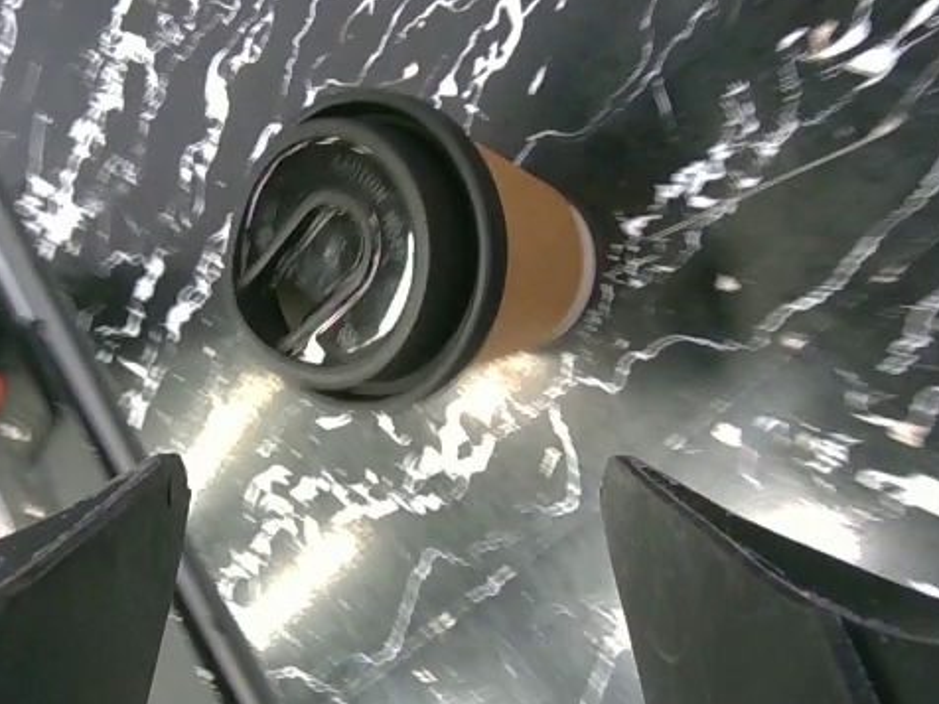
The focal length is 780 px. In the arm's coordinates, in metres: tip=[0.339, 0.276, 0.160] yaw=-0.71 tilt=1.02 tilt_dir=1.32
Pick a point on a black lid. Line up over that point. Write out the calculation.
Black lid: pixel (365, 263)
Where the gripper would land: (641, 425)
Offset right in the image ≈ -0.034 m
Offset up in the image ≈ 0.046 m
Image right, in the arm's axes = (cos(yaw), sin(yaw)) = (cos(-0.71), sin(-0.71)) = (0.758, -0.652)
Image up, in the arm's axes = (-sin(yaw), cos(yaw)) = (0.652, 0.758)
Move = offset right × image right + offset up × image up = -0.034 × (0.758, -0.652) + 0.046 × (0.652, 0.758) = (0.004, 0.057) m
Goal = tip + move = (0.339, 0.276) + (0.004, 0.057) = (0.343, 0.333) m
Distance to move = √(0.004² + 0.057²) = 0.057 m
Already lined up (within 0.02 m)? 0.057 ≥ 0.02, so no
